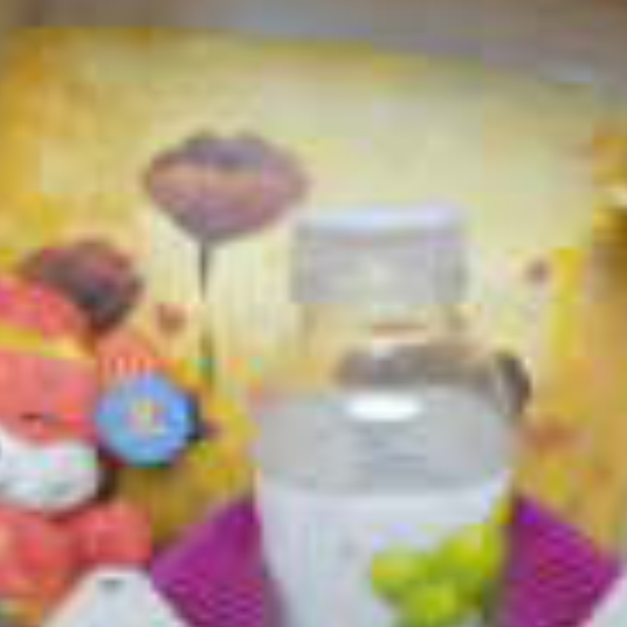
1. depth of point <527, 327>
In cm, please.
about 34.8 centimetres
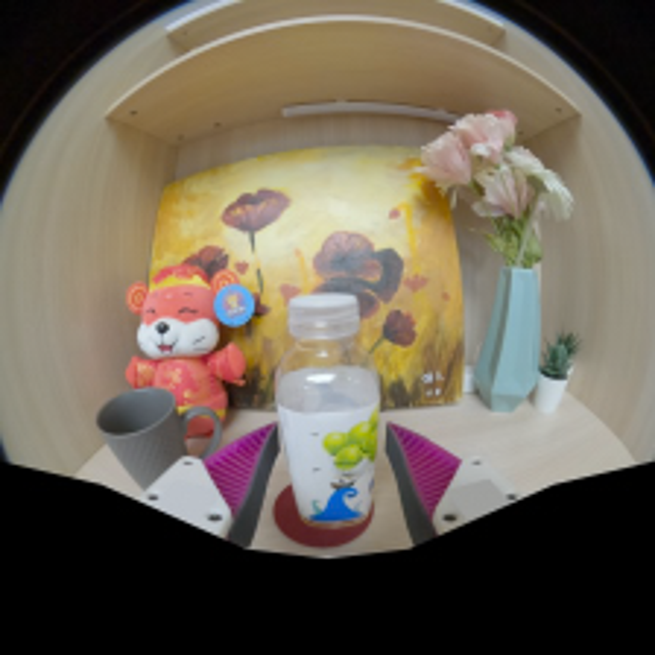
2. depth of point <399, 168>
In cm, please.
about 32.0 centimetres
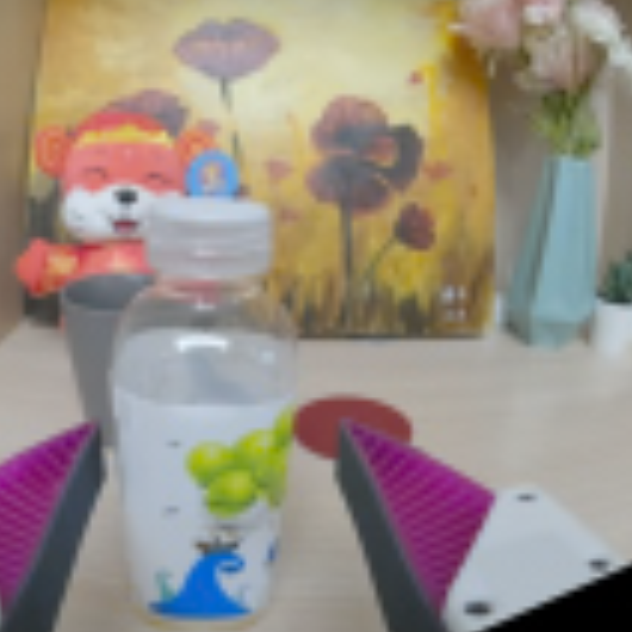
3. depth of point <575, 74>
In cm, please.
about 44.6 centimetres
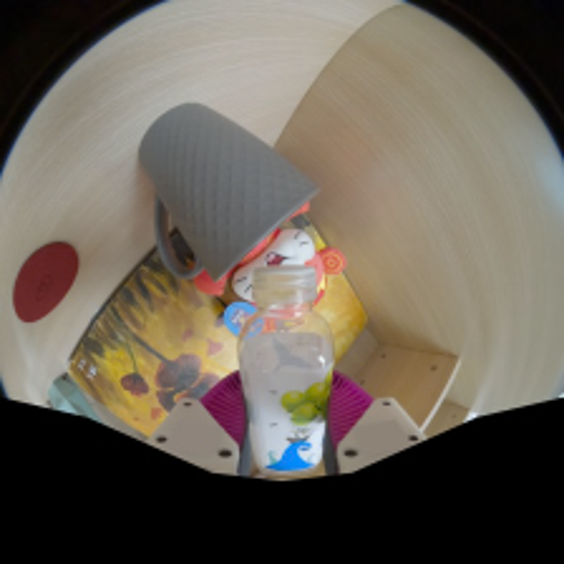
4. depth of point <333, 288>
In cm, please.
about 42.0 centimetres
